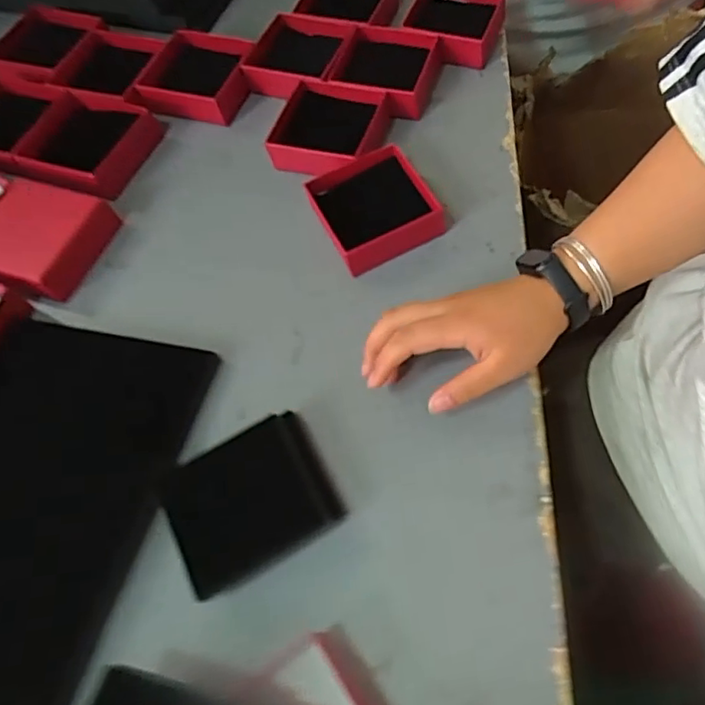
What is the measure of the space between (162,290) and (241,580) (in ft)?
0.813

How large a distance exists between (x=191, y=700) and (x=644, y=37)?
93.3 centimetres

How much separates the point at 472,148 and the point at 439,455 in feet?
0.970

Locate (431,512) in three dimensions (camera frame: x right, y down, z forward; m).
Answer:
(0.056, 0.103, 0.398)

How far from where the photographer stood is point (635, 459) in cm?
46.1

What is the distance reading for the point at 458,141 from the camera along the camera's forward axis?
1.781 ft

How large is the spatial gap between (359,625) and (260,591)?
6.3 centimetres

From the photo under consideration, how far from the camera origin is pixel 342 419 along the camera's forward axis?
0.435 meters

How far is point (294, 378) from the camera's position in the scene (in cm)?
45.9

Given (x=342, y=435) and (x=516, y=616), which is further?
(x=342, y=435)

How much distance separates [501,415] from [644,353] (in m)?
0.148

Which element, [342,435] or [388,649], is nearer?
[388,649]

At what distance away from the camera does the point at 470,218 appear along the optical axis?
490 mm

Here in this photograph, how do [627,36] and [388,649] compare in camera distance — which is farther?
[627,36]

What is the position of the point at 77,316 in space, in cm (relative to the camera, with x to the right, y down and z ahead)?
(-21.1, -3.3, 52.0)

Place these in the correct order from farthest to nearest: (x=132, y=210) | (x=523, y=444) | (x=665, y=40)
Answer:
(x=665, y=40), (x=132, y=210), (x=523, y=444)

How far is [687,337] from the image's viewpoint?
0.421m

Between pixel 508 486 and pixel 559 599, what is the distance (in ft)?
0.240

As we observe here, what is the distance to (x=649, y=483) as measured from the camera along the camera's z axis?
44.5 centimetres

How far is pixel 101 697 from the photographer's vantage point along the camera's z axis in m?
0.351

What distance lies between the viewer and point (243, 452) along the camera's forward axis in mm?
417

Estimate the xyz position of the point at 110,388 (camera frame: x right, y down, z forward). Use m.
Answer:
(-0.167, 0.022, 0.473)

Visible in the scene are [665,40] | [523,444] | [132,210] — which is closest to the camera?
[523,444]
